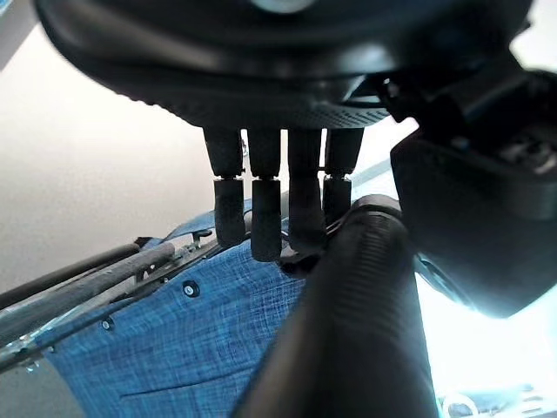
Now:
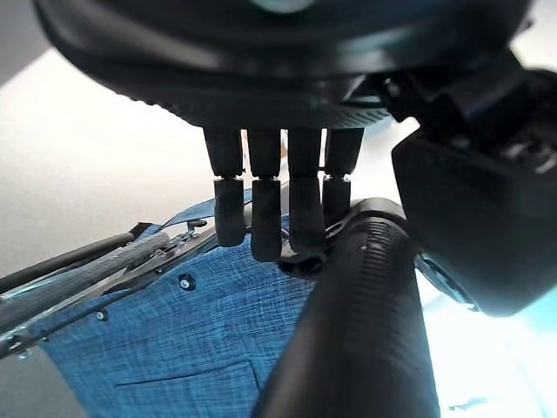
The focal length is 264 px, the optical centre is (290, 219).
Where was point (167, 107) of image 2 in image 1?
on the gripper
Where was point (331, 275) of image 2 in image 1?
on the gripper
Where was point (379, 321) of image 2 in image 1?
on the gripper
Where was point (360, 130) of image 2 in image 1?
on the gripper
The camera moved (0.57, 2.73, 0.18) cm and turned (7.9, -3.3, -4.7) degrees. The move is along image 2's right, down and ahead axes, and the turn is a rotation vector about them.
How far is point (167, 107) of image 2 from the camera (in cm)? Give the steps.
Same point in image 1: it moves with the camera, so can't triangulate
Depth ≈ 6.8 cm
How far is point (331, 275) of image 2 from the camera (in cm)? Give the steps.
Same point in image 1: it moves with the camera, so can't triangulate
Depth ≈ 7.2 cm
